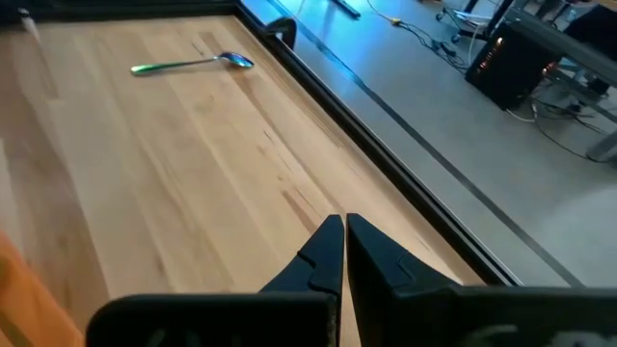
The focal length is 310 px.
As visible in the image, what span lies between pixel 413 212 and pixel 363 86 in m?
1.97

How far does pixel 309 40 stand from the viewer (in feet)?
8.06

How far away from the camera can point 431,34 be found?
3139mm

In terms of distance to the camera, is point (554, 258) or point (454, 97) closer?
point (554, 258)

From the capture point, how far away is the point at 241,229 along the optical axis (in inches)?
12.29

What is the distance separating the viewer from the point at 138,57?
444 mm

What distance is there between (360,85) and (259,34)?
1746 mm

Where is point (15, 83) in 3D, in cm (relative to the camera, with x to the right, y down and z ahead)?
(-34.6, -10.5, 36.0)

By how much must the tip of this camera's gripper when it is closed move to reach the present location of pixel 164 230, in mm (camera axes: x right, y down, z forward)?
(-151, 34, 183)

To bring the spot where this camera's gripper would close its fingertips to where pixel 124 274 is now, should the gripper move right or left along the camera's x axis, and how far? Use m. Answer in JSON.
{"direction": "left", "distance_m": 0.169}

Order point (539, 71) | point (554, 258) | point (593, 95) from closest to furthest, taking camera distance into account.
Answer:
point (554, 258) → point (539, 71) → point (593, 95)

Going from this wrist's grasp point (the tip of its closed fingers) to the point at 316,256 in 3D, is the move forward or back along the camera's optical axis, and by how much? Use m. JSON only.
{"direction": "back", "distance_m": 0.037}

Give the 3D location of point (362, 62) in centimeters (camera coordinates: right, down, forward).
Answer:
(37.9, -87.2, 243.1)

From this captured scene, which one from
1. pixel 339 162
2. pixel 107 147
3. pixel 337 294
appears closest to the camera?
pixel 337 294

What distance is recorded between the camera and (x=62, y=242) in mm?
263

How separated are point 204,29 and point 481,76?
2649 mm

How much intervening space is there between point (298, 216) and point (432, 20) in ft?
12.26

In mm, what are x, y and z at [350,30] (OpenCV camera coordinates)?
(319, -1268, 2749)

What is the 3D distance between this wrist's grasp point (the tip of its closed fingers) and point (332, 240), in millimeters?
28

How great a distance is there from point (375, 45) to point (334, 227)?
9.380ft

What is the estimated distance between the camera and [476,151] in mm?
2022

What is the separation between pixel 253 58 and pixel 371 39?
2507mm

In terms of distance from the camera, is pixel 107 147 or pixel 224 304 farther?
pixel 107 147

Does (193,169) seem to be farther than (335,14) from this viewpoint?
No

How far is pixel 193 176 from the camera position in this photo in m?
0.34

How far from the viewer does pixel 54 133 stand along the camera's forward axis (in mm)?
330

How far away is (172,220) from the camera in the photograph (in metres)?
0.30
